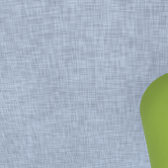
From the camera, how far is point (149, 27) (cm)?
around 23.5 cm
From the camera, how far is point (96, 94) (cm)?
around 26.6 cm
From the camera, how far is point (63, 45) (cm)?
around 24.7 cm
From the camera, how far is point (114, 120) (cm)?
around 27.8 cm
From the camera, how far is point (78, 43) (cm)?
around 24.5 cm
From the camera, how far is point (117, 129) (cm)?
around 28.2 cm
